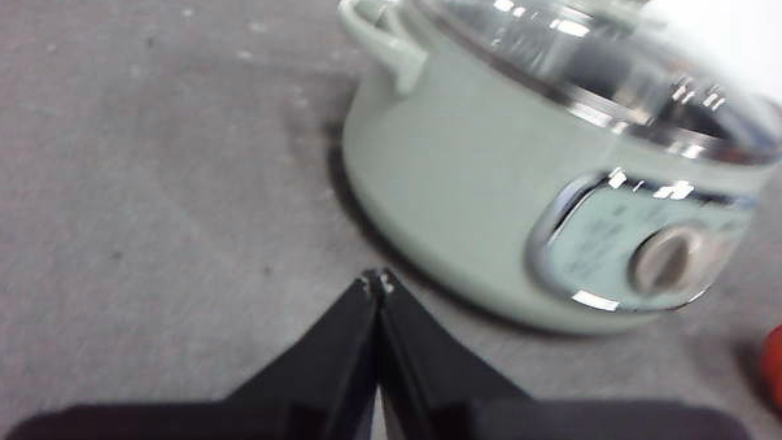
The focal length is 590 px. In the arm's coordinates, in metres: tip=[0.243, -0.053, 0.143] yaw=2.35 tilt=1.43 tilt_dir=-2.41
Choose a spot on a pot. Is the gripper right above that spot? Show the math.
Pot: pixel (550, 149)
Where the gripper would land: below the image
Gap right in the image ≈ 0.085 m
Gap up in the image ≈ 0.135 m
Image right, in the arm's axes = (cos(yaw), sin(yaw)) = (cos(2.35), sin(2.35)) = (-0.703, 0.711)
Image up, in the arm's axes = (-sin(yaw), cos(yaw)) = (-0.711, -0.703)
Move = gap right * image right + gap up * image up = 0.085 * (-0.703, 0.711) + 0.135 * (-0.711, -0.703) = (-0.156, -0.034) m
Target = tip + move = (0.243, -0.053) + (-0.156, -0.034) = (0.087, -0.087) m
Length of the move = sqrt((-0.156)^2 + (-0.034)^2) = 0.160 m
Lined up (within 0.02 m)? 0.160 >= 0.02, so no
